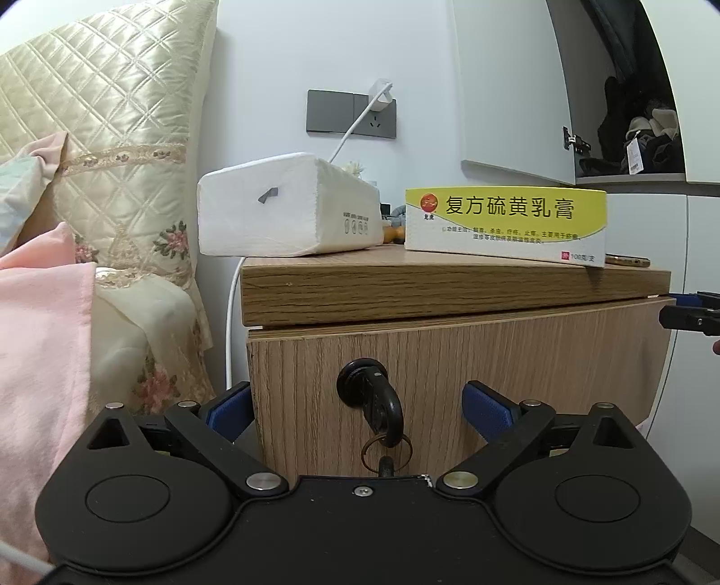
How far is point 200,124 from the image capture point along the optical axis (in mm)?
432

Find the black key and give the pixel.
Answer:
[380, 413]

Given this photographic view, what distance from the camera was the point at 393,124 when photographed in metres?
0.574

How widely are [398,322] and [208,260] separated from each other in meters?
0.461

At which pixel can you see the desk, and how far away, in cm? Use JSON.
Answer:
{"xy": [449, 287], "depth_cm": 15.7}

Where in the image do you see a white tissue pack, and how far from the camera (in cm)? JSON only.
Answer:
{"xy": [288, 207], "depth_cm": 17.1}

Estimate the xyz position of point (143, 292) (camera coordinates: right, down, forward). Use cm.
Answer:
(-21.6, -0.9, 27.3)

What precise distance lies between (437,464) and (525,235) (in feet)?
0.519

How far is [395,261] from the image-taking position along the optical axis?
0.151 m

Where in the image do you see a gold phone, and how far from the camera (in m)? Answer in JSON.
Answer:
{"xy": [628, 261], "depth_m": 0.236}

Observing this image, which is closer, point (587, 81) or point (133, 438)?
point (133, 438)

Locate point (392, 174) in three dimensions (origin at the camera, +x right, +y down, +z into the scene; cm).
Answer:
(4.7, -23.6, 59.3)

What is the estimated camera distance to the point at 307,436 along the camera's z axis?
129mm

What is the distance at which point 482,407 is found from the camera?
12.2 cm

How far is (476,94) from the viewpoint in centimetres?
58.8

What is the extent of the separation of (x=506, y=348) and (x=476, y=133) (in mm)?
606

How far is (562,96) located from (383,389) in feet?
3.022

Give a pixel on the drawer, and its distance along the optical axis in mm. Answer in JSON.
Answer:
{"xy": [516, 360], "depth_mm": 159}

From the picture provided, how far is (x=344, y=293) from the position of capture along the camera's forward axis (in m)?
0.141

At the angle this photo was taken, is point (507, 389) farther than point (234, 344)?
No

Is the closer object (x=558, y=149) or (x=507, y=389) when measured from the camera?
(x=507, y=389)

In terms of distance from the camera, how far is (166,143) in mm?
362

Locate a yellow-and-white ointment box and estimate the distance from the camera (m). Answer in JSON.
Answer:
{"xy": [504, 225], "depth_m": 0.219}
